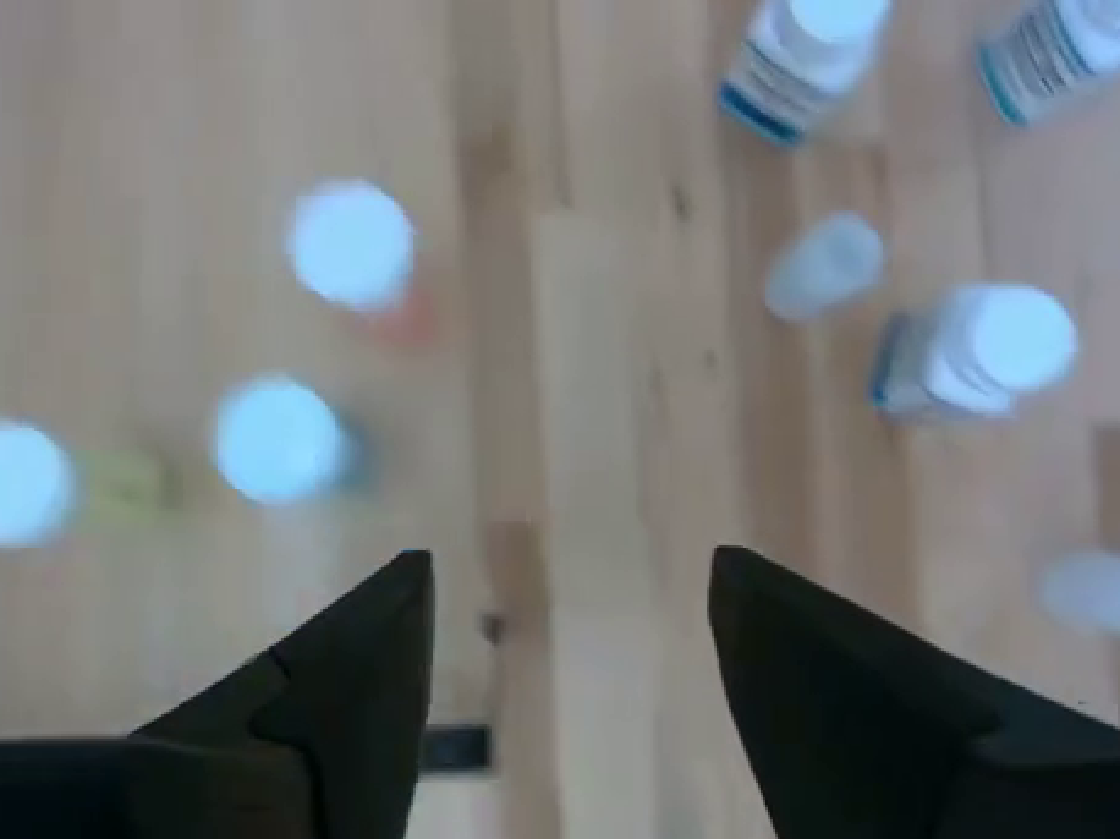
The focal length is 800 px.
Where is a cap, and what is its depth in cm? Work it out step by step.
Pixel: (11, 480)
Edge pixels: (9, 421), (9, 546)
Apparent span = 546 - 421 = 125 px
Actual span ≈ 2.7 cm
Depth = focal length · actual span / apparent span = 800 · 2.7 / 125 = 17.3 cm
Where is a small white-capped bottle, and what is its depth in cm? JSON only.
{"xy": [1074, 40], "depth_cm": 32.9}
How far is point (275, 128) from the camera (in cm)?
23.6
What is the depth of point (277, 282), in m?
0.23
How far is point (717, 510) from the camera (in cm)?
37.6
